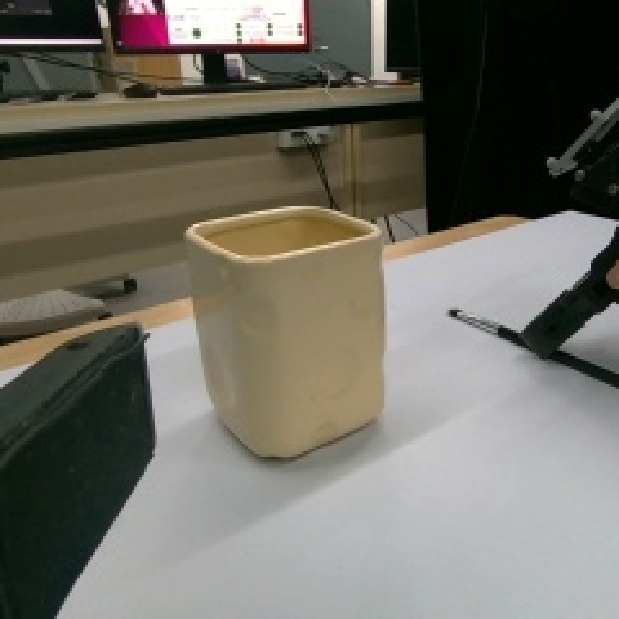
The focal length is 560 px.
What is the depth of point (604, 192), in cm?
31.8
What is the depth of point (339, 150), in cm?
174.2
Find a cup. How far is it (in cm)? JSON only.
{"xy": [287, 277], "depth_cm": 23.9}
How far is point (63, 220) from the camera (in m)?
1.346
